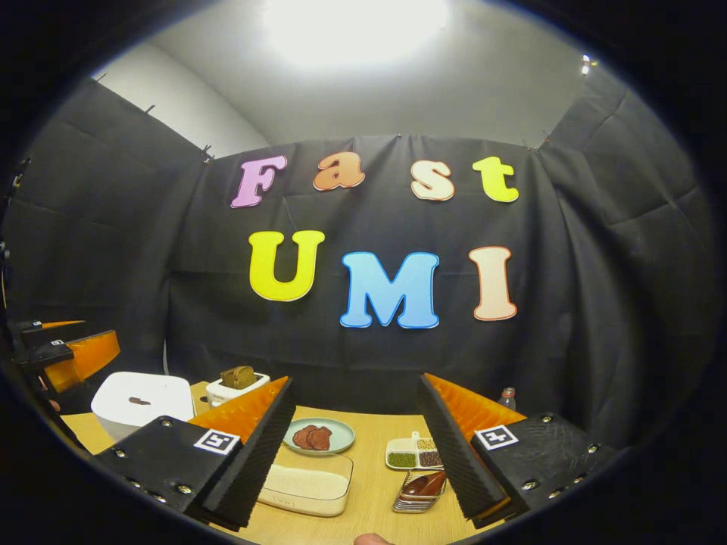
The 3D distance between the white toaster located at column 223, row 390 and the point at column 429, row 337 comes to 685 mm.
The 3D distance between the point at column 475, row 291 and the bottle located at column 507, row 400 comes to 496 mm.
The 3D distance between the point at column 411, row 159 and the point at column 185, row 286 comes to 1246 mm.
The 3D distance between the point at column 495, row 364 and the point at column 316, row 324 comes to 698 mm.
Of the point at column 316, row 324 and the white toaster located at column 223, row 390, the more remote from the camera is the point at column 316, row 324.
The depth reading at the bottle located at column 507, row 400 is 418 mm.
